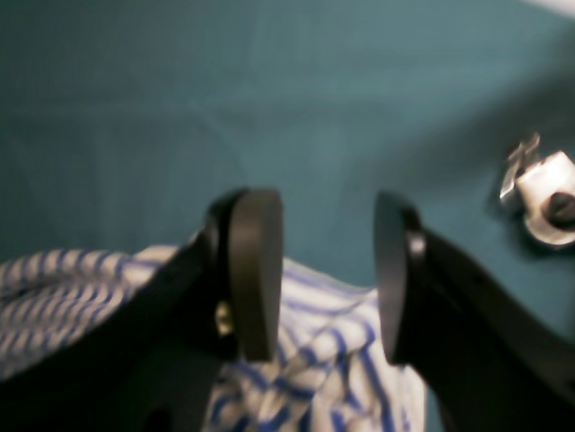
Need to know if point column 412, row 249 is further from the camera than point column 217, row 167. (Y/N)
Answer:
N
Distance between point column 535, row 40 and point column 217, row 167 please
Round it.
Answer:
22 centimeters
From where the camera stands, is point column 352, row 147 or point column 539, row 211 closer?
Answer:
point column 539, row 211
Say the depth of point column 364, row 253. Round it.
Answer:
24 centimeters
Compared with point column 344, row 63, is point column 535, row 40 closer to the camera? (Y/N)
Answer:
Y
Find the distance between point column 352, row 147 and point column 539, row 211. Round it.
Answer:
12 centimeters
What's the distance between point column 344, row 63 and point column 364, row 253? Round it.
Answer:
13 centimeters
